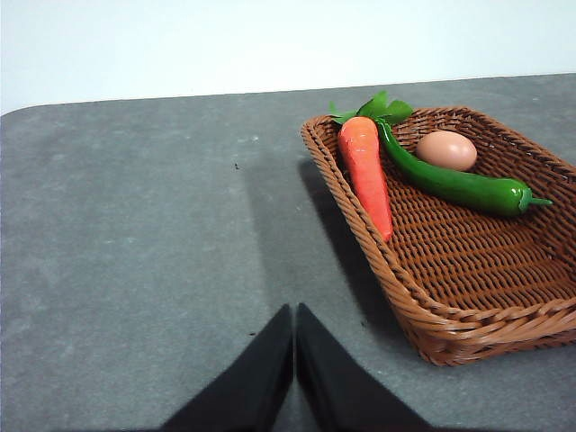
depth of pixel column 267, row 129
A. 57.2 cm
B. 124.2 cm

A

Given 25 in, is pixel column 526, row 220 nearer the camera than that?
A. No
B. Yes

B

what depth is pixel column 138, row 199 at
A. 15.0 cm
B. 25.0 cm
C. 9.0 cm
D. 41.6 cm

D

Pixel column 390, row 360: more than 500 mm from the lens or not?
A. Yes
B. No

B

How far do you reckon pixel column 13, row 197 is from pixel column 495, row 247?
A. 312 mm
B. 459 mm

B

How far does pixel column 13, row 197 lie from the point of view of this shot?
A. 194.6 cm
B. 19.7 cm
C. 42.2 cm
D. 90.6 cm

C

